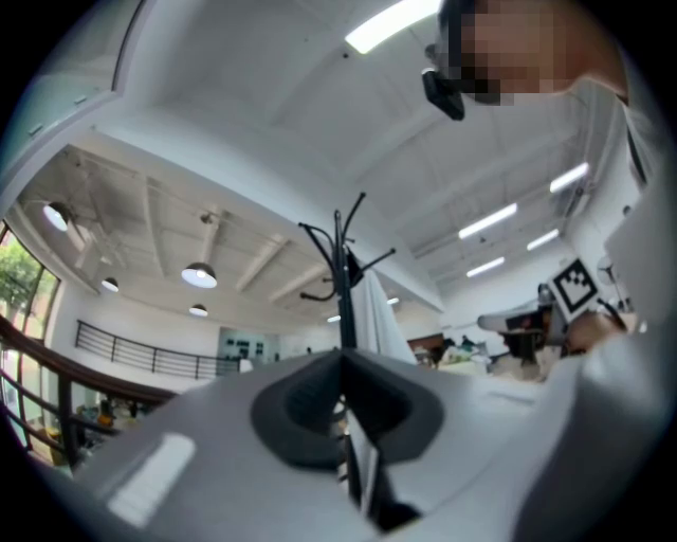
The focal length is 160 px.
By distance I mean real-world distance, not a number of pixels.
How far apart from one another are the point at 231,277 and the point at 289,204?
511.3 centimetres

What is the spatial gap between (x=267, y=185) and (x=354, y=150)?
1.684 metres

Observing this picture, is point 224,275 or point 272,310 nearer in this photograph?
point 224,275

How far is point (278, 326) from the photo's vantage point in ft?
21.026

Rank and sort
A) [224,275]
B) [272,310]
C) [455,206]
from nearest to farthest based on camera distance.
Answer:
[455,206]
[224,275]
[272,310]

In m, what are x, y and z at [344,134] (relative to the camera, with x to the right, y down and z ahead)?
(0.059, -1.953, 1.865)

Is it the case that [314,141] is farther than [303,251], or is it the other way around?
[303,251]

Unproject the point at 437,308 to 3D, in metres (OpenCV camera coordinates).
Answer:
(3.004, 1.142, 4.426)

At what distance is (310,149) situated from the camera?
1.976 metres

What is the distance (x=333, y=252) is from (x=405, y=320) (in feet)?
21.011

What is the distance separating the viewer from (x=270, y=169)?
50.00 inches

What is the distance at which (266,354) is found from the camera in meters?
6.471

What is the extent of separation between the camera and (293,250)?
150.72 inches

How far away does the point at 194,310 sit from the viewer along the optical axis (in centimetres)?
345.4

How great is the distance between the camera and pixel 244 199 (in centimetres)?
95.2

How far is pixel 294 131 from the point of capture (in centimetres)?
176.1

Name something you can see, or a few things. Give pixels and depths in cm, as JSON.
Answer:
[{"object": "rack", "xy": [341, 275], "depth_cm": 50.5}]

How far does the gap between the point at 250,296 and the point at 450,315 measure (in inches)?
300.84
